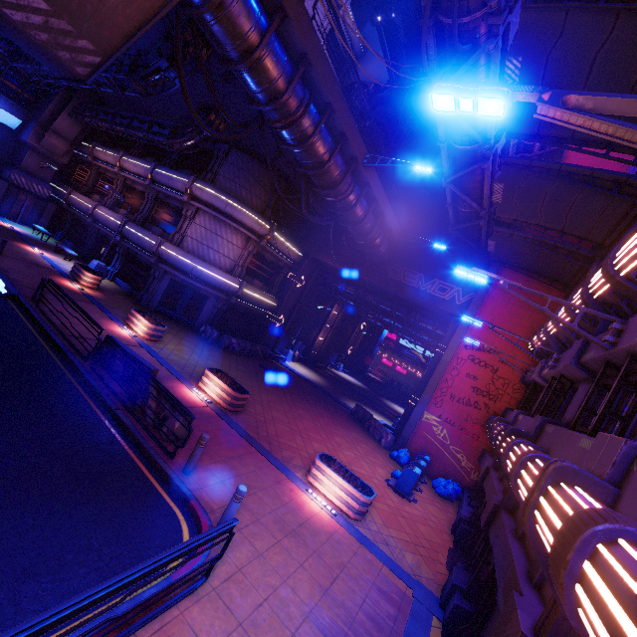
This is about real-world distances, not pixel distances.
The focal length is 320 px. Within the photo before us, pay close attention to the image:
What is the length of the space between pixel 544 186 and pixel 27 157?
36.9m

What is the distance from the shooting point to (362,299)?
27234mm

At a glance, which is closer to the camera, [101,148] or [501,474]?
[501,474]

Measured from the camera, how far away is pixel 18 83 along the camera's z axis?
25.9 metres

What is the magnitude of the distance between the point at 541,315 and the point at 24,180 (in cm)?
3975

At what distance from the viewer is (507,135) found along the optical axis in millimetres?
9578

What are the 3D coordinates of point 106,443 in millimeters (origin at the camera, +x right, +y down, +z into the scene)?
(-5254, 3088, 7875)

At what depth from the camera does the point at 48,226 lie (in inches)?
1201

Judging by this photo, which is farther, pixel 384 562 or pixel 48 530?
pixel 384 562

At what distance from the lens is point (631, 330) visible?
18.1 ft

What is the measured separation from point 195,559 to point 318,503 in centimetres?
456

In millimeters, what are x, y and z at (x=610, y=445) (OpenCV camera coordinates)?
(3495, 1518, 3811)

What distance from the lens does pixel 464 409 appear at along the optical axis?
57.6ft

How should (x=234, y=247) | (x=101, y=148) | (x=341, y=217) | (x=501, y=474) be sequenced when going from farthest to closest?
1. (x=101, y=148)
2. (x=234, y=247)
3. (x=341, y=217)
4. (x=501, y=474)

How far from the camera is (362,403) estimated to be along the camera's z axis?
93.4 feet

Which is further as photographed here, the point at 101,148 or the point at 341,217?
the point at 101,148

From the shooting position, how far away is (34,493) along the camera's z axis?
18.9 ft

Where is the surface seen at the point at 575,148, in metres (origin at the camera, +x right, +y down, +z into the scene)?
(7.03, -4.64, 8.70)

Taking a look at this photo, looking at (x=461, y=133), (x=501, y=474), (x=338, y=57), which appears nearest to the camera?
(x=501, y=474)

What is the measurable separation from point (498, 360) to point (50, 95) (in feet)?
127

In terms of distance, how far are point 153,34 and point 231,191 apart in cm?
851

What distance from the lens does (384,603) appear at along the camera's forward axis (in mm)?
7223

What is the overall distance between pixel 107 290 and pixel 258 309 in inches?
406
